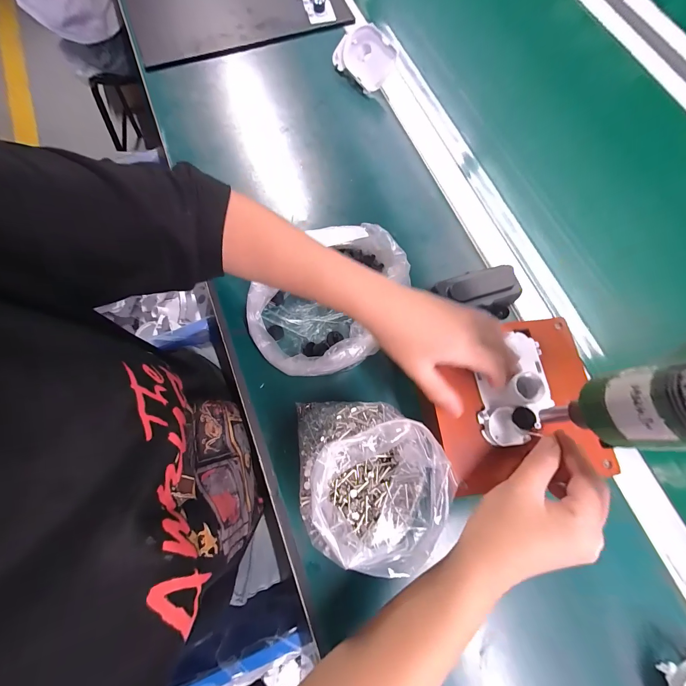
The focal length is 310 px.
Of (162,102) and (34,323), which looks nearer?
(34,323)

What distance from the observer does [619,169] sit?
1.453 m

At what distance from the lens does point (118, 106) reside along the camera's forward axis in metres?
1.108

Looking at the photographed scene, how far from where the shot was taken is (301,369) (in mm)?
337

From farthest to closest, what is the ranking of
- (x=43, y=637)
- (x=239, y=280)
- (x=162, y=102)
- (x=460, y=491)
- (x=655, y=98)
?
(x=655, y=98), (x=162, y=102), (x=239, y=280), (x=460, y=491), (x=43, y=637)

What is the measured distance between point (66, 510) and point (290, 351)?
241 mm

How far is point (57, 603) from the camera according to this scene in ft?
0.476

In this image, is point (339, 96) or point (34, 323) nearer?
point (34, 323)

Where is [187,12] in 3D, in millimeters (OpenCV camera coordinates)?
(-399, -838, 794)

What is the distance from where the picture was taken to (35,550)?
0.476 feet

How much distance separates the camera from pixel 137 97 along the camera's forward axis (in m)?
1.056

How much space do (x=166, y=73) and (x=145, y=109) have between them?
2.725 feet

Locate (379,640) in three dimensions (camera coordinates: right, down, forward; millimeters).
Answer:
(27, 227, 237)

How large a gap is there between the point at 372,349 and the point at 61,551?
27.9cm

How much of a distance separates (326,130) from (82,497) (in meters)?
0.533

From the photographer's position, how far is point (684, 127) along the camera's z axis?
4.098ft

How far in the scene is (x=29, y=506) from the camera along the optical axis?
0.150 metres

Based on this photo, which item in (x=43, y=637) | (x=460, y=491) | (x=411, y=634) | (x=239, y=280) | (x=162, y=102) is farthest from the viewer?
(x=162, y=102)

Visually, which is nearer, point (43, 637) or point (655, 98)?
point (43, 637)

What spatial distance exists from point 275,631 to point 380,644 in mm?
289

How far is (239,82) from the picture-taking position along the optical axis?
1.670 feet

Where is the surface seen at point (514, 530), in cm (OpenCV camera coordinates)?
(11.7, 12.8, 21.7)

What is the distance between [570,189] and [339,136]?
1527 mm
